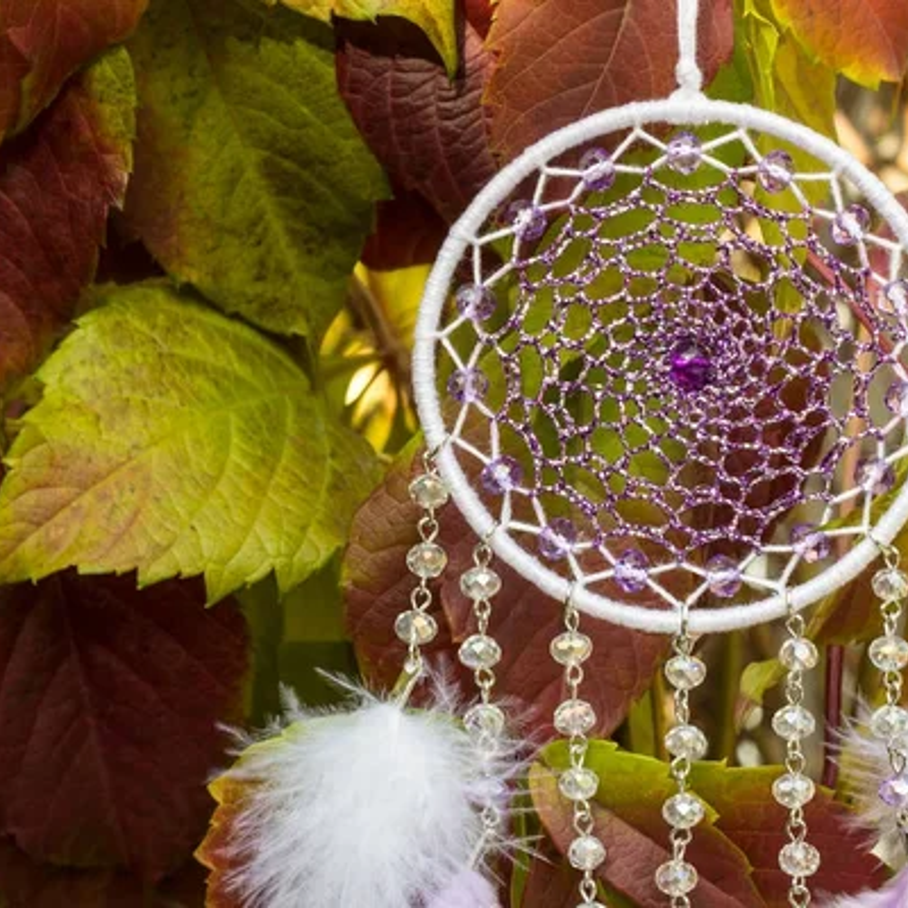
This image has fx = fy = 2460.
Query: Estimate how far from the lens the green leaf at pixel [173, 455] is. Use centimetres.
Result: 73.8
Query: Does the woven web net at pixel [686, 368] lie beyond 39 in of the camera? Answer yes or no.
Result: No.
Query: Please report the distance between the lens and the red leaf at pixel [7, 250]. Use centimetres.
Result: 75.2
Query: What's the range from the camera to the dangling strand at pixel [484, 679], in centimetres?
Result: 72.2
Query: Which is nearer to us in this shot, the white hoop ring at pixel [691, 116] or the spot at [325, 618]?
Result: white hoop ring at pixel [691, 116]
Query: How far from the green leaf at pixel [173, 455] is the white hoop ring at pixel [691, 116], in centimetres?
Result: 18.4
